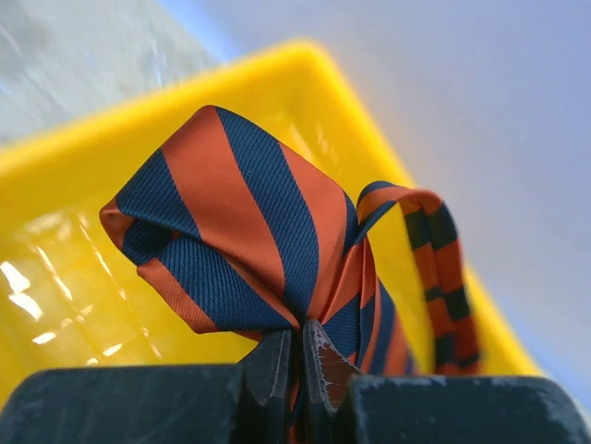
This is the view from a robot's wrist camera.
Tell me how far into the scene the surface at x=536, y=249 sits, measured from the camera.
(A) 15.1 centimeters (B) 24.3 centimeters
B
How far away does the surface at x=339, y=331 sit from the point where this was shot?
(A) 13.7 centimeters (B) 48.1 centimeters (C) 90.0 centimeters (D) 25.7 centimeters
A
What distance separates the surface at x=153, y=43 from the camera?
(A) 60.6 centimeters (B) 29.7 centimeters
B
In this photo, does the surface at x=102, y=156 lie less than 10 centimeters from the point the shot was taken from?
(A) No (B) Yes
A
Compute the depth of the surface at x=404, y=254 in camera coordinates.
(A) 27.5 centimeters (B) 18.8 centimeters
A
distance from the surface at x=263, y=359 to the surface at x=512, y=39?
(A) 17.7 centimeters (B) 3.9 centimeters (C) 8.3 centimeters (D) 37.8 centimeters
A
